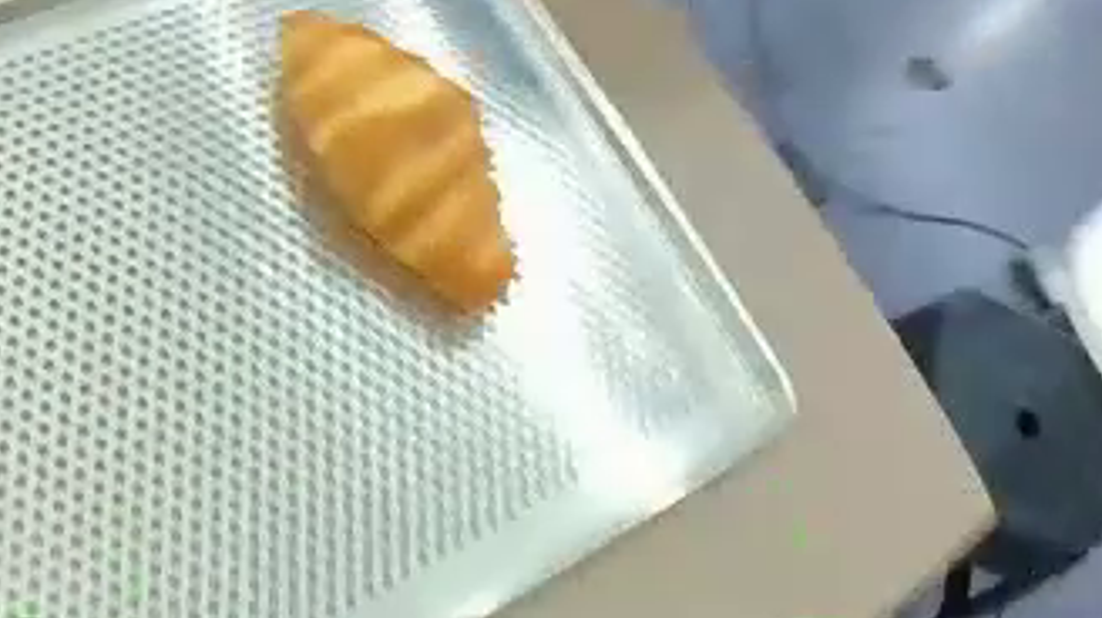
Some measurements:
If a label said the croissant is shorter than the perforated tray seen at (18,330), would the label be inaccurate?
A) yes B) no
B)
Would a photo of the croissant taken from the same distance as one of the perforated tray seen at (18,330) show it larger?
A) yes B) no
B)
